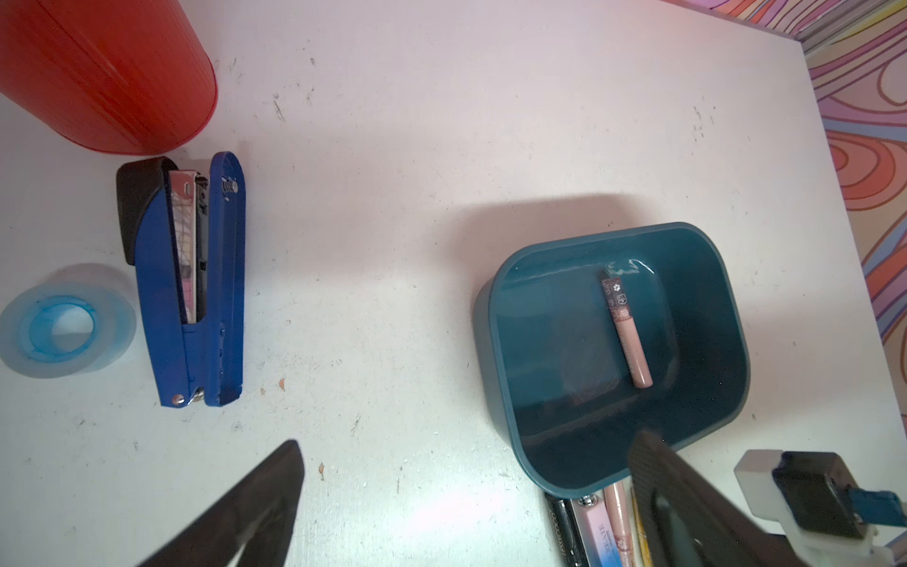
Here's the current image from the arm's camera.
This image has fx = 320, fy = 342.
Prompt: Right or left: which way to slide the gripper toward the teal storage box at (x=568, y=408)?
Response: To line up with the teal storage box at (x=568, y=408), the gripper must shift right.

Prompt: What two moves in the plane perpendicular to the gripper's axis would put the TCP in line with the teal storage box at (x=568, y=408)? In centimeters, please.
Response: Aligning the claw with the teal storage box at (x=568, y=408) in gripper coordinates takes 10.4 centimeters to the right and 14.1 centimeters down.

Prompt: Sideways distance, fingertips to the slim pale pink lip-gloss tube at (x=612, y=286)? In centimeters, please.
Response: With respect to the gripper tips, the lateral displacement of the slim pale pink lip-gloss tube at (x=612, y=286) is 15.8 centimeters to the right.

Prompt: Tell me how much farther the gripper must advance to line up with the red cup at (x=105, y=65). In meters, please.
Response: Measured along the approach axis, the fingertips are short of the red cup at (x=105, y=65) by 0.125 meters.

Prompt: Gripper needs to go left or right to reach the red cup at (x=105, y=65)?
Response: In this image, the red cup at (x=105, y=65) sits on the gripper's left.

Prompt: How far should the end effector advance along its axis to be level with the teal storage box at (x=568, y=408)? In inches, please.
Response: Measured along the approach axis, the fingertips are short of the teal storage box at (x=568, y=408) by 5.7 inches.

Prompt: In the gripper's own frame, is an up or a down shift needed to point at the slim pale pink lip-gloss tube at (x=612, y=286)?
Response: In the gripper frame, pointing straight at the slim pale pink lip-gloss tube at (x=612, y=286) requires the gripper to move down.

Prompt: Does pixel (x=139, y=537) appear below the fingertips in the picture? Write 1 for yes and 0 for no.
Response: 1.

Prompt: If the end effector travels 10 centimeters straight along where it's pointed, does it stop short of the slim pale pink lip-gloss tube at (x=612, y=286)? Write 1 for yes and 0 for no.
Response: 1

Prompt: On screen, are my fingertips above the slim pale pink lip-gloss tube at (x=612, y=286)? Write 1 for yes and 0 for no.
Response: 0.

